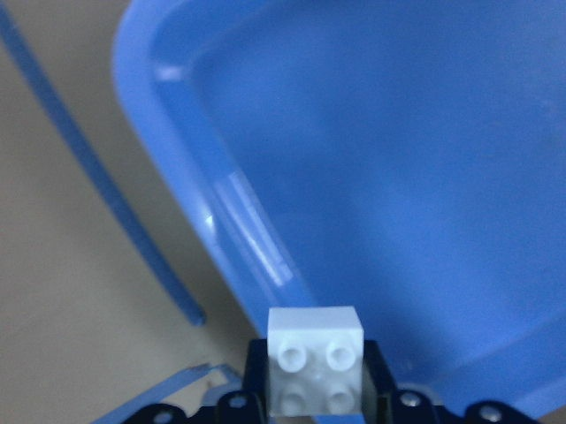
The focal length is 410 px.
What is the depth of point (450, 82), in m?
0.20
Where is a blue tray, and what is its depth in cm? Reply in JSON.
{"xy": [360, 154], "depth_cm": 21.3}
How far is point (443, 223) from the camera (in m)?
0.22
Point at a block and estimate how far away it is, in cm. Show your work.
Pixel: (315, 344)
Edges: (269, 361), (362, 361)
Apparent span = 362 - 269 = 93 px
True span ≈ 3.2 cm
Depth = focal length * true span / apparent span = 410 * 3.2 / 93 = 14.1 cm
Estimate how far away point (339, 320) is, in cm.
14.9
